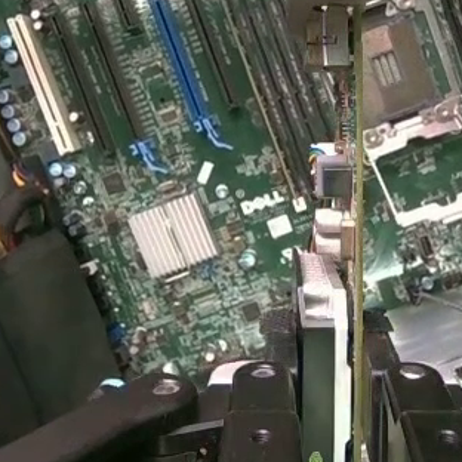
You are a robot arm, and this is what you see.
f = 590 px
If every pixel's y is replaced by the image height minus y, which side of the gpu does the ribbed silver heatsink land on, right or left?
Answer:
left
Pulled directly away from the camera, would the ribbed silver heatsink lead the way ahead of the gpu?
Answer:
yes
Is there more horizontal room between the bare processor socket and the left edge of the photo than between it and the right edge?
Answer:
yes
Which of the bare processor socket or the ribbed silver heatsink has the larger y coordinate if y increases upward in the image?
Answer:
the bare processor socket
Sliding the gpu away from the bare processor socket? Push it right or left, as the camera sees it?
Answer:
left
